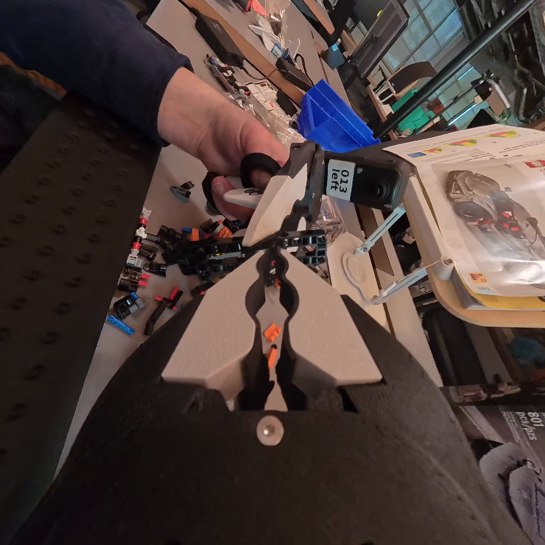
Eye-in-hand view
### distance from camera to the point at (206, 36)?
Close to 519 millimetres.

### distance camera the point at (423, 88)
The camera is 925 millimetres from the point at (423, 88).

### Depth reading at the point at (128, 485)?
Around 42 millimetres.

